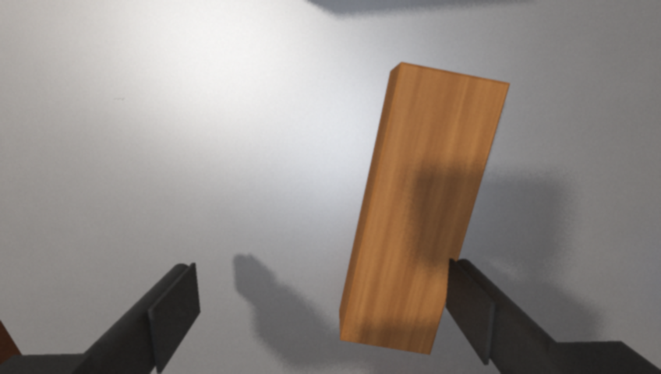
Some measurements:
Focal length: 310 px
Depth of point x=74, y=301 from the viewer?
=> Approx. 177 mm.
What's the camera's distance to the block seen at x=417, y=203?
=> Approx. 136 mm.
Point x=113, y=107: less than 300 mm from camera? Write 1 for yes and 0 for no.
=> 1
